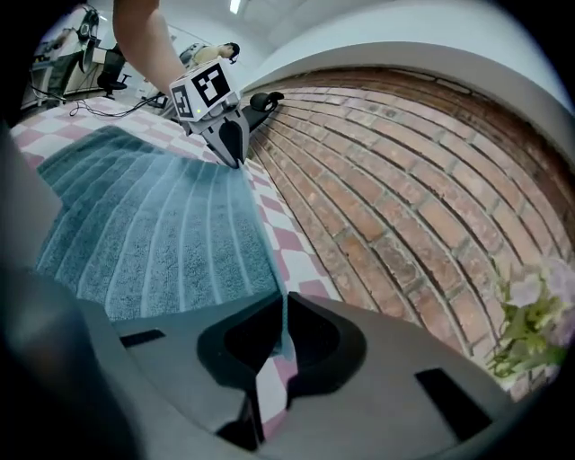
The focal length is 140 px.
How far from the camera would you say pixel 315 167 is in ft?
1.39

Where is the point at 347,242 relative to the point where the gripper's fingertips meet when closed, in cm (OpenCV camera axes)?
(14.6, -1.8, 19.8)

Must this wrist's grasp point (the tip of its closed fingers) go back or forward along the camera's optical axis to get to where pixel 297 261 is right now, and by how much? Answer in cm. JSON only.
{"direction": "forward", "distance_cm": 16.8}

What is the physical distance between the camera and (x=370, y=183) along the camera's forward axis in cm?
29.2

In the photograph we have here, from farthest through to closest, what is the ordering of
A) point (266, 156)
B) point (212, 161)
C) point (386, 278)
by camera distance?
point (266, 156), point (212, 161), point (386, 278)

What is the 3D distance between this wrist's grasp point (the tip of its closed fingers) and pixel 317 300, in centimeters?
3.3

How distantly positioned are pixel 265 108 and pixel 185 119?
0.78m

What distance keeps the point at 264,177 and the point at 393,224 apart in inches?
18.85

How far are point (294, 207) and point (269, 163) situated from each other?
12.79 inches

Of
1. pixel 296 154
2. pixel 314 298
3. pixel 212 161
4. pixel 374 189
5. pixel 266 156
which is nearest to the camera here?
pixel 314 298

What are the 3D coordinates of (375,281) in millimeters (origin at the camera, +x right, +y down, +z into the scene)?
(180, 112, 241)

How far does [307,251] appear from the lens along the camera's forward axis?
336 millimetres

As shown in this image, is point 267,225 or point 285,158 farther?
point 285,158

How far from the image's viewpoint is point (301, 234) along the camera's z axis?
378mm

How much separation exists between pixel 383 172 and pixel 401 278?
0.794 feet

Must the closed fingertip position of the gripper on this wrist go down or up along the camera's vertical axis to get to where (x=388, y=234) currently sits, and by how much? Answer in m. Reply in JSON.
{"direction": "up", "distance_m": 0.039}

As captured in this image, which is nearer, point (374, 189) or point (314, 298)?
point (314, 298)

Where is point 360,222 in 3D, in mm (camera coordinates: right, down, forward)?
(167, -12, 292)

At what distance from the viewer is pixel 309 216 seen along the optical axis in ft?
1.31

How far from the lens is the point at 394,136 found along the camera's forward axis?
259mm

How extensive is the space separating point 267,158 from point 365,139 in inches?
19.31

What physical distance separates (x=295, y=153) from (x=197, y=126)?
41.5cm

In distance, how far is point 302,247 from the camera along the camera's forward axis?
1.087 feet

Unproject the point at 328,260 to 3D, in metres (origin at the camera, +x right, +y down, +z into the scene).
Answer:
(0.100, 0.084, 0.327)

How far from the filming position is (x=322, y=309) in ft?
0.25

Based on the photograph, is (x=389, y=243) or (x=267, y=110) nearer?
(x=389, y=243)

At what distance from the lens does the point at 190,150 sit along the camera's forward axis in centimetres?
29.3
